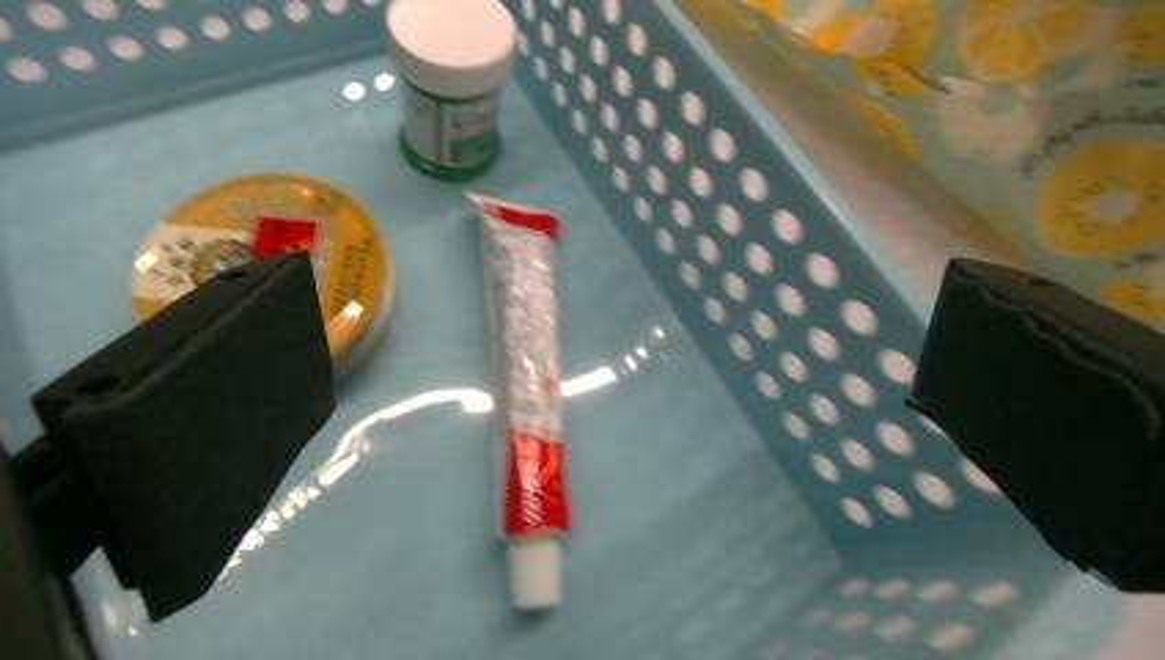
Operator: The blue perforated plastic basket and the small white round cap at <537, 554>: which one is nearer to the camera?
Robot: the small white round cap
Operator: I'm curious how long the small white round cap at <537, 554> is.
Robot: approx. 18mm
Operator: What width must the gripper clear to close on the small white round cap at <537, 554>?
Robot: approx. 13mm
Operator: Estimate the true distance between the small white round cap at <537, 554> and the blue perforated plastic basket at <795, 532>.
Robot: approx. 85mm
